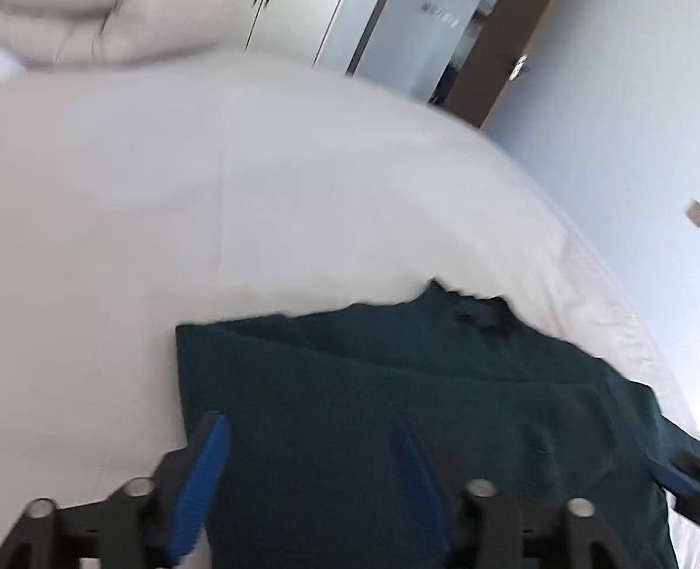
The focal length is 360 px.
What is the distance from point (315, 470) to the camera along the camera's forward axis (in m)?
0.160

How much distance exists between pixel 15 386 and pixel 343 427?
7.31 inches

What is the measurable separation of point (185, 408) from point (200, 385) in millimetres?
16

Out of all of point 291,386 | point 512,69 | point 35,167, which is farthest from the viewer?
point 512,69

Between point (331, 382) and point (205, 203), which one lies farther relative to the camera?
point (205, 203)

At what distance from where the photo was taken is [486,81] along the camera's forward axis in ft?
6.487

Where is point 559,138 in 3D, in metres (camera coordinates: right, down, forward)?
(1.170, -0.825, 1.653)

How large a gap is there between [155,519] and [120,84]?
701 millimetres

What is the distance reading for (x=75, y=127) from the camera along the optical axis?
0.333 metres

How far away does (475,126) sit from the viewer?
6.991 feet

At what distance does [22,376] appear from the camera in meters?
0.132

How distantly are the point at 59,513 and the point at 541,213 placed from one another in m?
0.881

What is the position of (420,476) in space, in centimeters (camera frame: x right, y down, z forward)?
(1.9, 4.9, 8.3)

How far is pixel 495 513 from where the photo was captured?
0.202ft

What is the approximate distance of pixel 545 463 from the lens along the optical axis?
0.697 ft

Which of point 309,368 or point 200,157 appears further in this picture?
point 200,157

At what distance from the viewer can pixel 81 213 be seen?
235 millimetres

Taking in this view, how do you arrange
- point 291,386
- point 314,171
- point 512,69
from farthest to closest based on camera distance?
point 512,69 → point 314,171 → point 291,386

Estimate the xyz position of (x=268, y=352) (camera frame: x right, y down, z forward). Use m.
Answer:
(-0.046, 0.038, 0.197)

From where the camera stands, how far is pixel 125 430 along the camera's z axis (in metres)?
0.143

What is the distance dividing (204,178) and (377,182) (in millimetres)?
228

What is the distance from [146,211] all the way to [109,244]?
5.1cm

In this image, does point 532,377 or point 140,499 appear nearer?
point 140,499
